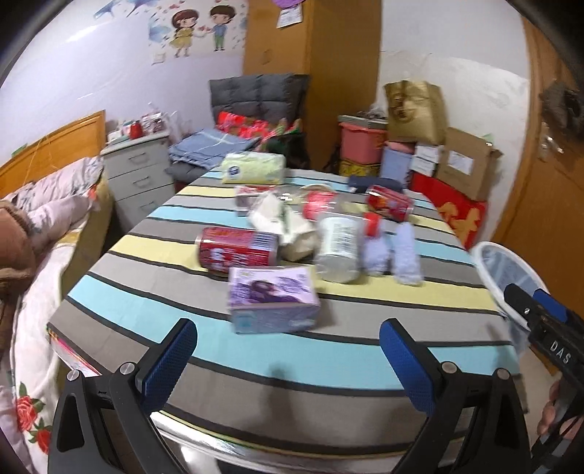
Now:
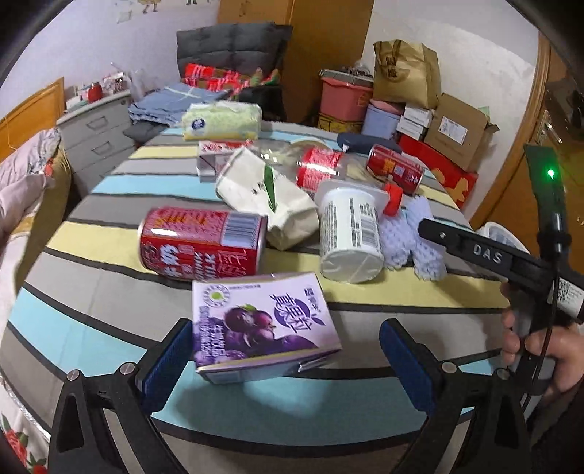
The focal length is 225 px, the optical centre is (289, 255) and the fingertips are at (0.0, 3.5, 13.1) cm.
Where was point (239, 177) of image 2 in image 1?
[263, 211]
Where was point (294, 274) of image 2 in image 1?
[294, 266]
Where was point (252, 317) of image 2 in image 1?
[265, 285]
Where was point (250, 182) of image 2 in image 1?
[271, 215]
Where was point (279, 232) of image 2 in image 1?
[290, 248]
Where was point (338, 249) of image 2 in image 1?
[325, 254]
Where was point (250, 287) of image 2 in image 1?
[266, 271]
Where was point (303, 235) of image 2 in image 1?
[307, 251]
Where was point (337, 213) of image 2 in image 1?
[327, 233]
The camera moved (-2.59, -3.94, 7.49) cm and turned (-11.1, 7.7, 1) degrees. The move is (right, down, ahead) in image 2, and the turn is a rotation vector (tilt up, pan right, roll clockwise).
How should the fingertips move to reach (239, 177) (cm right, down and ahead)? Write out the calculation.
Same point in image 1: (263, 211)
Lens distortion: too large to triangulate
Depth ~ 17.3 cm
Right of the camera ~ -4.1 cm
Down from the camera ~ -6.4 cm
Offset = (right, down, depth) - fingertips = (-4.1, -6.4, 17.3) - (0.0, 3.5, 13.1) = (-4.1, -9.9, 4.2) cm
Between the fingers? no
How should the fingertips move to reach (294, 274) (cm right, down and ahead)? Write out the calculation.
Same point in image 1: (294, 266)
Lens distortion: small
With the camera's turn undone = (294, 266) rotated by (11.1, -7.7, -1) degrees = (263, 222)
Shift in y = 222 - 274 = -52 px
Pixels from centre = 222 - 255 = -33 px
Depth = (focal length * move down - pixels from centre * move ahead) / shift = (225 * (-3.94) - (-33) * 7.49) / (-52) = (-886.5 - (-247.17)) / (-52) = -639.33 / (-52) = 12.3 cm
Right of the camera = (x - centre x) * depth / focal length = (294 - 289) * 12.3 / 225 = 0.3 cm
Down from the camera = (y - centre y) * depth / focal length = (274 - 255) * 12.3 / 225 = 1.0 cm
Offset = (right, down, depth) - fingertips = (0.3, 1.0, 12.3) - (0.0, 3.5, 13.1) = (0.3, -2.5, -0.8) cm
Between the fingers? no
